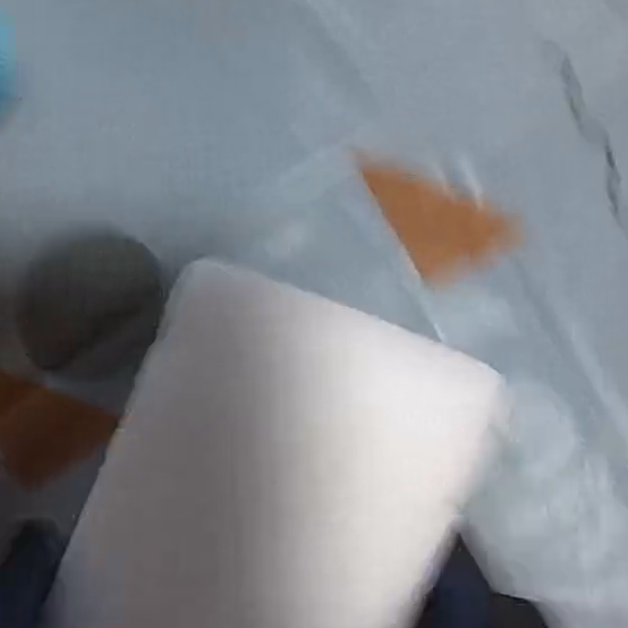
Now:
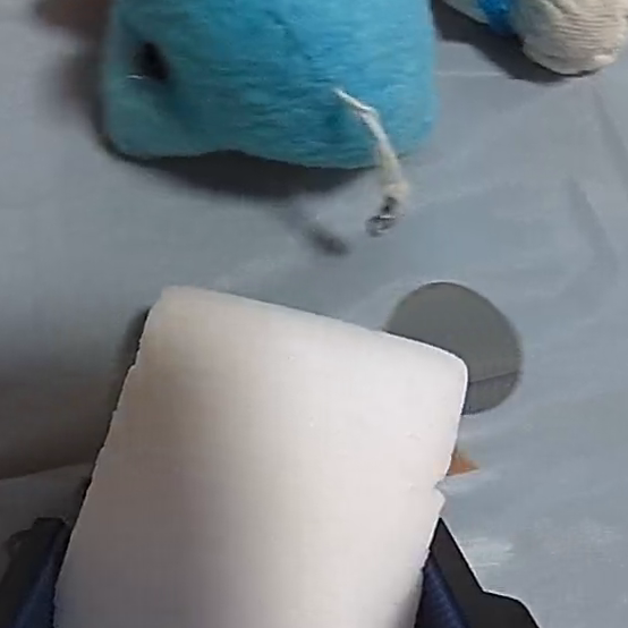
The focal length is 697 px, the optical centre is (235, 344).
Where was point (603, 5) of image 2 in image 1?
out of view
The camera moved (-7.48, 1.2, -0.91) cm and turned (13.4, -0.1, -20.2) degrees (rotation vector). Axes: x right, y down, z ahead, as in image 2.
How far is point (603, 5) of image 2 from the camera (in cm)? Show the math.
Match in image 1: out of view, so can't triangulate
Depth by eye ≈ 14.5 cm
